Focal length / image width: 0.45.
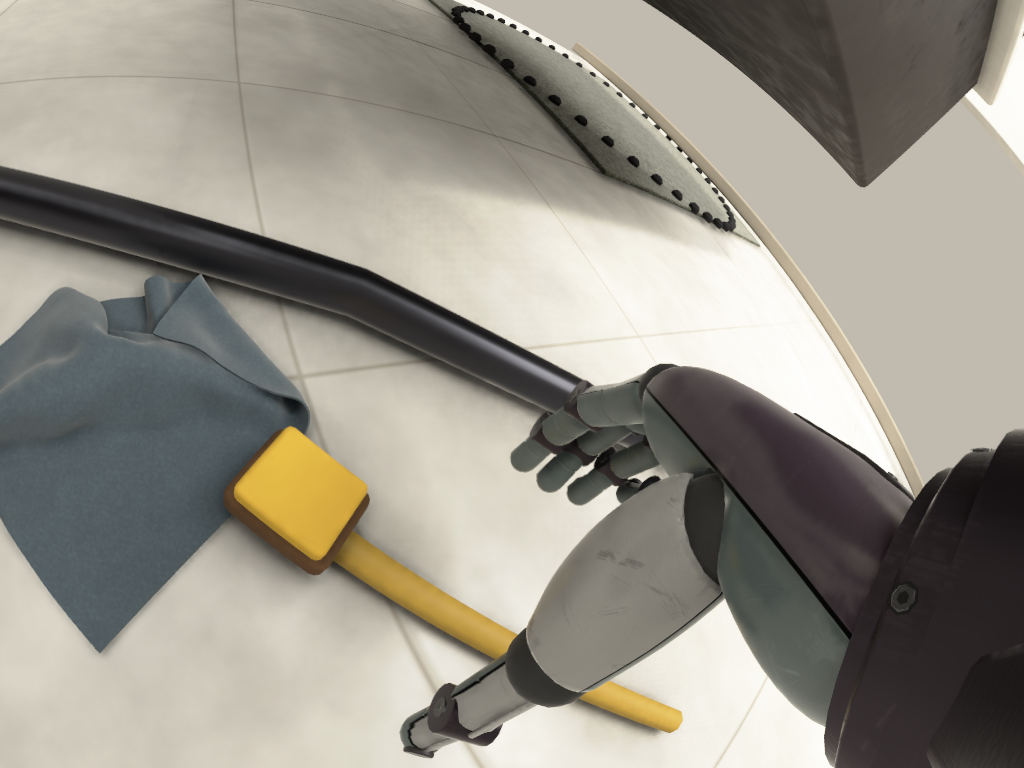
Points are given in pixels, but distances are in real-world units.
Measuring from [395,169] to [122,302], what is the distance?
12.59 inches

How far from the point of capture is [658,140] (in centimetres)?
165.5

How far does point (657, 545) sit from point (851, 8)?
1.631 ft

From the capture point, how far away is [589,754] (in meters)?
0.221

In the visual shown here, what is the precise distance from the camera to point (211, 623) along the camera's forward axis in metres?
0.161

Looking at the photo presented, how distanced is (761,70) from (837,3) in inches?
20.39

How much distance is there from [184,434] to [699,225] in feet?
4.178

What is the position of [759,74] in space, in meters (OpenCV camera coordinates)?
(0.498, -0.623, 0.687)

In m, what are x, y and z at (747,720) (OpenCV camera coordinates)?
(0.214, 0.305, 0.301)

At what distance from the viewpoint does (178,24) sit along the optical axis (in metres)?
0.377

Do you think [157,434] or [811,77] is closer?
[157,434]

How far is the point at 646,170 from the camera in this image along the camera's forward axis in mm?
1087

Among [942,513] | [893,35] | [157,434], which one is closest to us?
[942,513]

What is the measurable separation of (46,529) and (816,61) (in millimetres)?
739

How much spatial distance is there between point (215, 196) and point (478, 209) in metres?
0.286

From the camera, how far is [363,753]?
164mm

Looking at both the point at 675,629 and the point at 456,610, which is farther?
the point at 456,610

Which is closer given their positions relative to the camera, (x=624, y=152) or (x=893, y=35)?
(x=893, y=35)

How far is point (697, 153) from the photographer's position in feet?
5.934

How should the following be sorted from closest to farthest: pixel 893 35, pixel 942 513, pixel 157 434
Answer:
pixel 942 513, pixel 157 434, pixel 893 35

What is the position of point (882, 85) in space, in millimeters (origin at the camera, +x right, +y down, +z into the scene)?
(484, -390, 371)

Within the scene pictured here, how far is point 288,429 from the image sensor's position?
0.648ft

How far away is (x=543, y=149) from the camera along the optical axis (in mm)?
749
